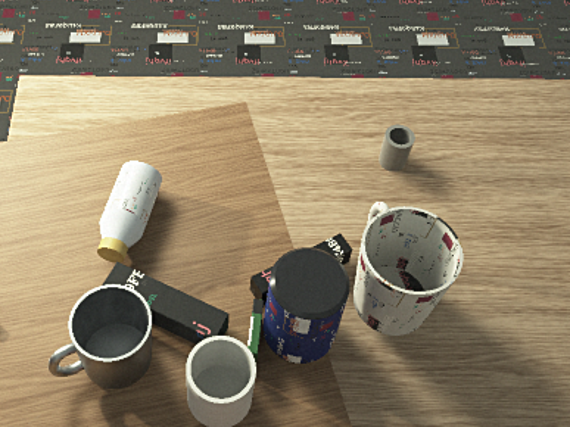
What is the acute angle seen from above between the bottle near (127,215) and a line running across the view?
78°
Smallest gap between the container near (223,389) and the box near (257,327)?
0.6 cm
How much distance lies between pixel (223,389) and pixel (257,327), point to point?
6.8 cm
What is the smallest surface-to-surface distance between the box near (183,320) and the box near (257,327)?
2.2 cm
